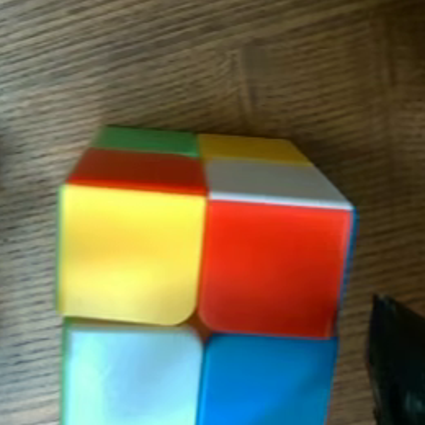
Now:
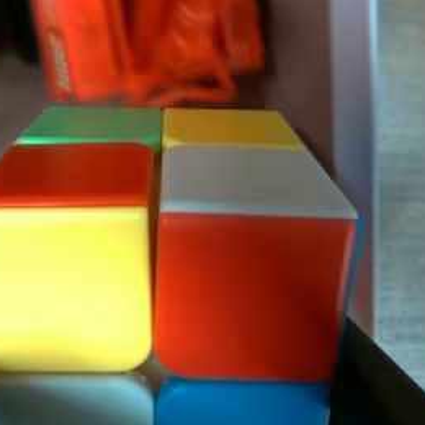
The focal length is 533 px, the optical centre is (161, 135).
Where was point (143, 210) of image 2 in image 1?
moved
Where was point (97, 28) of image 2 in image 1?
out of view
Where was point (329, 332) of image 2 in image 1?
on the gripper
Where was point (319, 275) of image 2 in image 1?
on the gripper
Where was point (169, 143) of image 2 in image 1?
moved
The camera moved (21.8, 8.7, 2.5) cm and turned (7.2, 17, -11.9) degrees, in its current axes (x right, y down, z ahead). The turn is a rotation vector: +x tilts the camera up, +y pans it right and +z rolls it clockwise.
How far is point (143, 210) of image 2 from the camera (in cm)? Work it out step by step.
Match in image 1: it moved, so can't triangulate
Depth by eye ≈ 6.6 cm
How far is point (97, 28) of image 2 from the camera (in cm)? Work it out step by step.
Match in image 1: out of view, so can't triangulate
Depth by eye ≈ 10.9 cm
